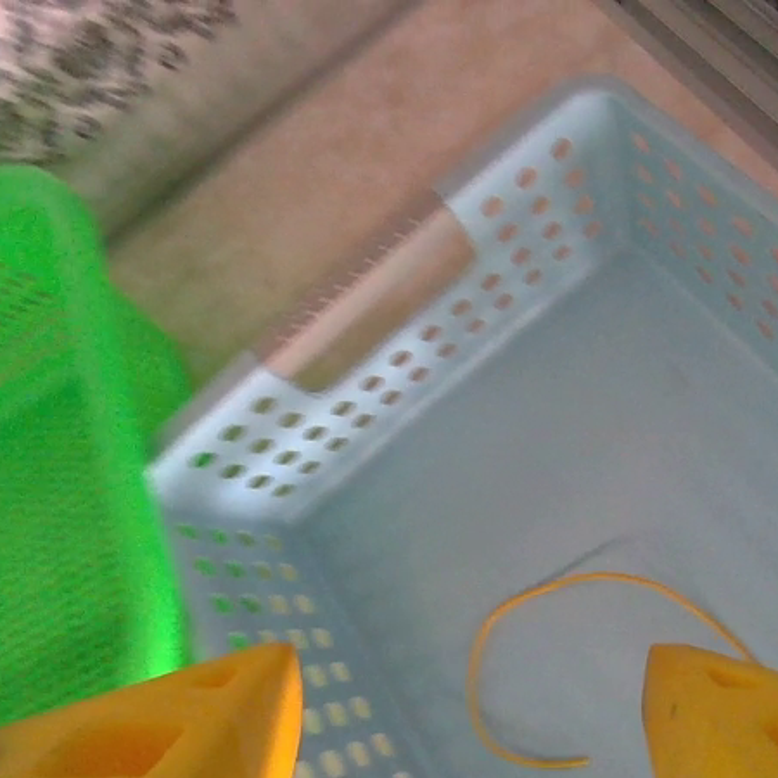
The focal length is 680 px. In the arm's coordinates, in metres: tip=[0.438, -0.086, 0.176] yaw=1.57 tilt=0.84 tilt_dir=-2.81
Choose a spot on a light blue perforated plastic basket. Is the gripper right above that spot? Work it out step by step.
Light blue perforated plastic basket: pixel (663, 384)
Going straight down, the gripper lands at: (630, 662)
Gap right in the picture ≈ 0.021 m
Gap up in the picture ≈ 0.100 m
Picture right, in the arm's axes = (cos(yaw), sin(yaw)) = (cos(1.57), sin(1.57)) = (0.001, 1.000)
Picture up, in the arm's axes = (-sin(yaw), cos(yaw)) = (-1.000, 0.001)
Move = gap right · picture right + gap up · picture up = 0.021 · (0.001, 1.000) + 0.100 · (-1.000, 0.001) = (-0.100, 0.021) m
Target = tip + move = (0.438, -0.086) + (-0.100, 0.021) = (0.338, -0.065) m
Length of the move = √((-0.100)² + 0.021²) = 0.102 m
Lined up (within 0.02 m)? 0.102 ≥ 0.02, so no
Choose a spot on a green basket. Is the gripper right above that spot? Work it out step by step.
Green basket: pixel (47, 605)
Going straight down, the gripper lands at: (630, 662)
Gap right in the picture ≈ -0.272 m
Gap up in the picture ≈ 0.026 m
Picture right, in the arm's axes = (cos(yaw), sin(yaw)) = (cos(1.57), sin(1.57)) = (0.001, 1.000)
Picture up, in the arm's axes = (-sin(yaw), cos(yaw)) = (-1.000, 0.001)
Move = gap right · picture right + gap up · picture up = -0.272 · (0.001, 1.000) + 0.026 · (-1.000, 0.001) = (-0.026, -0.272) m
Target = tip + move = (0.438, -0.086) + (-0.026, -0.272) = (0.412, -0.358) m
Length of the move = √((-0.026)² + (-0.272)²) = 0.273 m
Lined up (within 0.02 m)? 0.273 ≥ 0.02, so no
